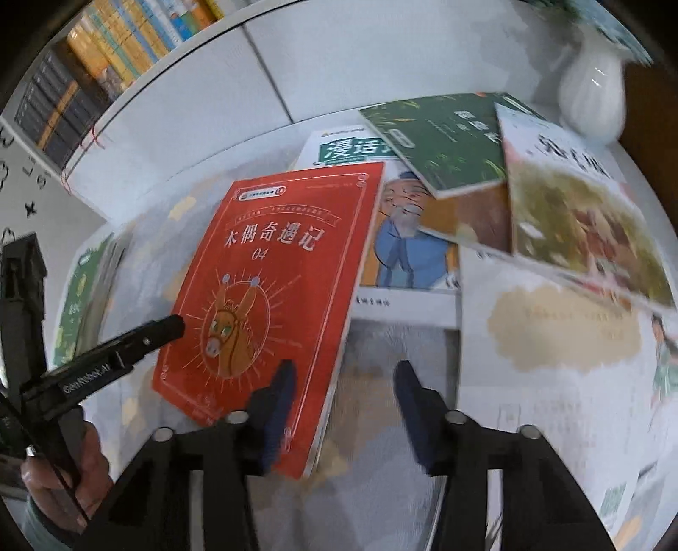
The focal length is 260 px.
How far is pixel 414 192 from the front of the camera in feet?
0.575

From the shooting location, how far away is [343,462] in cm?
12.6

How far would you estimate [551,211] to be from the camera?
0.130 meters

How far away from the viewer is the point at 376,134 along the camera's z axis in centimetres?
21.8

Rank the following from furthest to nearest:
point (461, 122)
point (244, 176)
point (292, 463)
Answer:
point (244, 176) → point (461, 122) → point (292, 463)

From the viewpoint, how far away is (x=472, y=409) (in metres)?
0.114

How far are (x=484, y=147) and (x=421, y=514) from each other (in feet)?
0.879

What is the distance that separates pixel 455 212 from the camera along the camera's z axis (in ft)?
0.508

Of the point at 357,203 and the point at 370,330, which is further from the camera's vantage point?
the point at 357,203

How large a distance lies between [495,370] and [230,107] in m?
0.397

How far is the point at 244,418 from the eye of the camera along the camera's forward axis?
75 millimetres

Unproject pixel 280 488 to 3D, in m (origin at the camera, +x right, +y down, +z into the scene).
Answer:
(-0.038, 0.117, 0.127)

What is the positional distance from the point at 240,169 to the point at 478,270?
11.08 inches

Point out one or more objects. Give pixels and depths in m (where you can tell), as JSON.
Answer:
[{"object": "dark green book", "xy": [440, 140], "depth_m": 0.185}, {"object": "red book", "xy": [271, 271], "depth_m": 0.175}, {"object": "picture book", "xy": [580, 211]}, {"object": "white vase", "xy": [593, 93]}]

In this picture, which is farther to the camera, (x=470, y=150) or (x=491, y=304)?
(x=470, y=150)

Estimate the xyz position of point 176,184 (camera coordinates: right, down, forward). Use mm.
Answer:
(-264, -183, 326)

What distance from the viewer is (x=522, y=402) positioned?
0.347 feet

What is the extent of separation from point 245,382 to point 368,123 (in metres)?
0.260
